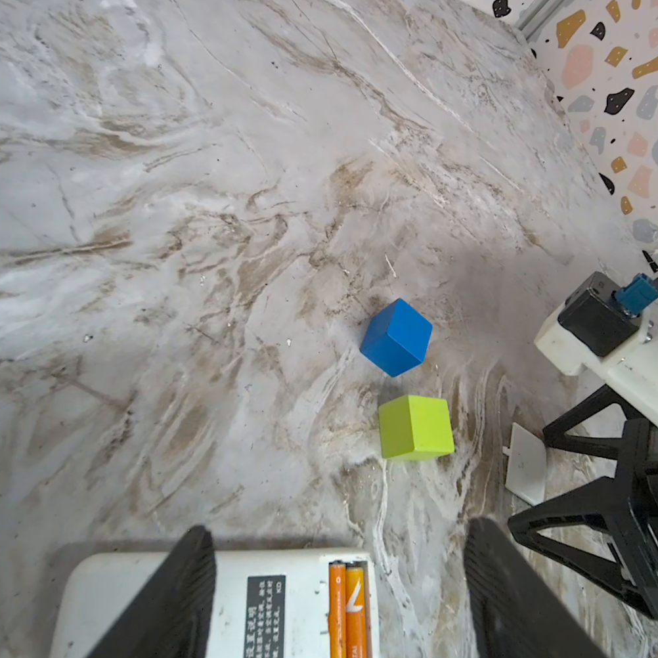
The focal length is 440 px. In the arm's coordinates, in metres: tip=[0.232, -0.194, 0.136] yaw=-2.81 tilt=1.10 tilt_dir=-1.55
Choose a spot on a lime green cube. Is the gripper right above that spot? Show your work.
Lime green cube: pixel (416, 429)
Where the gripper would land: (175, 573)
Error right in the image ≈ 0.110 m
Error up in the image ≈ 0.065 m
Image right, in the arm's axes = (cos(yaw), sin(yaw)) = (cos(-2.81), sin(-2.81)) = (-0.946, -0.326)
Image up, in the arm's axes = (-sin(yaw), cos(yaw)) = (0.326, -0.946)
Move = error right × image right + error up × image up = 0.110 × (-0.946, -0.326) + 0.065 × (0.326, -0.946) = (-0.083, -0.097) m
Goal = tip + move = (0.232, -0.194) + (-0.083, -0.097) = (0.149, -0.291) m
Length of the move = √((-0.083)² + (-0.097)²) = 0.128 m
Lined up (within 0.02 m)? 0.128 ≥ 0.02, so no
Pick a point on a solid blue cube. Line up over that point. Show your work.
Solid blue cube: pixel (398, 336)
Where the gripper would land: (175, 573)
Error right in the image ≈ 0.101 m
Error up in the image ≈ 0.115 m
Image right, in the arm's axes = (cos(yaw), sin(yaw)) = (cos(-2.81), sin(-2.81)) = (-0.946, -0.326)
Image up, in the arm's axes = (-sin(yaw), cos(yaw)) = (0.326, -0.946)
Move = error right × image right + error up × image up = 0.101 × (-0.946, -0.326) + 0.115 × (0.326, -0.946) = (-0.058, -0.142) m
Goal = tip + move = (0.232, -0.194) + (-0.058, -0.142) = (0.174, -0.336) m
Length of the move = √((-0.058)² + (-0.142)²) = 0.153 m
Already lined up (within 0.02 m)? 0.153 ≥ 0.02, so no
